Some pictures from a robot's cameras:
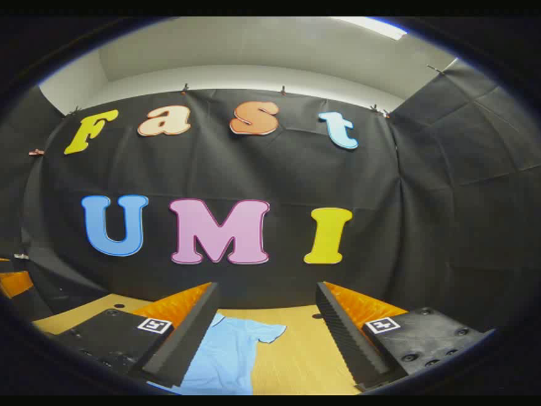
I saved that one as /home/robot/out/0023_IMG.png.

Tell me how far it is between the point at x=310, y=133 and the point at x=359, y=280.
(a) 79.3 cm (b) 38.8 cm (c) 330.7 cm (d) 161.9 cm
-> a
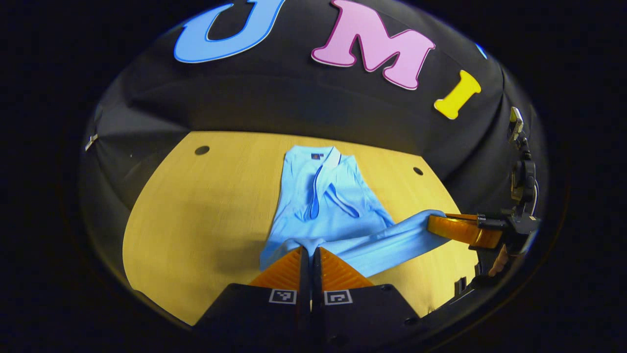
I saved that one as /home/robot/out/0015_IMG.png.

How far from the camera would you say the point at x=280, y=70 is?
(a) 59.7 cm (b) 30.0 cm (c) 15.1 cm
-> b
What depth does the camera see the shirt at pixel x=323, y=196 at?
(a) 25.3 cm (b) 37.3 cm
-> b
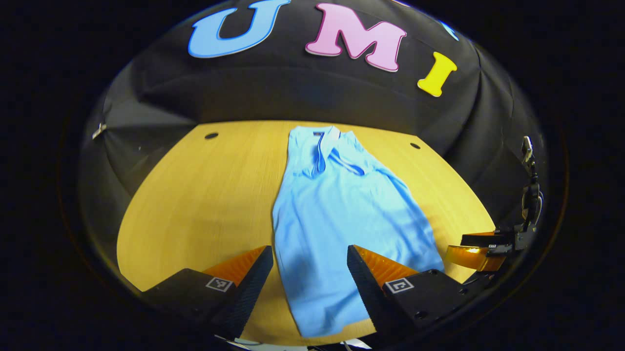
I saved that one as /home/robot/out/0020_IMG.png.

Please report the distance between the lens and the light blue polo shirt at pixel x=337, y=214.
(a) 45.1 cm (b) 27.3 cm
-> b
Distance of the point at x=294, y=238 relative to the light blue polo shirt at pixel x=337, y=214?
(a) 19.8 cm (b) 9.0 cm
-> b
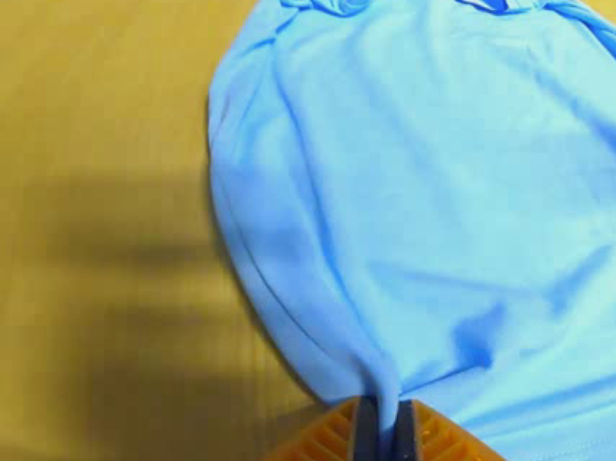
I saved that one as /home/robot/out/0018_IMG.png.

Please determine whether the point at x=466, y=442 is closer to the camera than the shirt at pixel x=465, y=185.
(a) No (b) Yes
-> b
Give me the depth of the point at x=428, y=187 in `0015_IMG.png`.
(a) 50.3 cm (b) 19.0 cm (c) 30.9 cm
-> a
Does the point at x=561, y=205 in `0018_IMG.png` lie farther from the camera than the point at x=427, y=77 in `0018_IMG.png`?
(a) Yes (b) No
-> b
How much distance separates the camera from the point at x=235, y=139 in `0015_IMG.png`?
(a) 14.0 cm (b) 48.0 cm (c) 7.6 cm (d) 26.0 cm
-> b
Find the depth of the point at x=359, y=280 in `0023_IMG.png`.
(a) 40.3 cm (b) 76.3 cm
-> b
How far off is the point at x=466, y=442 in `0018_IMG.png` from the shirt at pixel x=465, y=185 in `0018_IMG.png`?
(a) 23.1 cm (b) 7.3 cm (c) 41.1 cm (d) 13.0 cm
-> d
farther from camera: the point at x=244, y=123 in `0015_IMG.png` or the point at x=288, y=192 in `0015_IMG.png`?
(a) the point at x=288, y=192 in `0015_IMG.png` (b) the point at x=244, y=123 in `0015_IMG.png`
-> b
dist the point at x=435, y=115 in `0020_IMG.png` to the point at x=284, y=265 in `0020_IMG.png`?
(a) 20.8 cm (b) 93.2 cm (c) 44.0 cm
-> b
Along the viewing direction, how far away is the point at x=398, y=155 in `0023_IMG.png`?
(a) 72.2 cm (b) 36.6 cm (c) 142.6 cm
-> a
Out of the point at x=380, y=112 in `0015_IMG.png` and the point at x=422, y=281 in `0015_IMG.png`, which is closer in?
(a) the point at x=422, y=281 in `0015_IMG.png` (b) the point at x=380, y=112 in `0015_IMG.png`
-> a
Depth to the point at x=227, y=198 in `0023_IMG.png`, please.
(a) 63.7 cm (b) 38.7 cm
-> a
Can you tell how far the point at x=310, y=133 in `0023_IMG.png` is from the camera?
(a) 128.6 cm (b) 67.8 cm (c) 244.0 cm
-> b
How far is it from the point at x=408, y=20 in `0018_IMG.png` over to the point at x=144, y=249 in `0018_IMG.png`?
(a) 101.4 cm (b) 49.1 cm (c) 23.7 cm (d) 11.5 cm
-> c
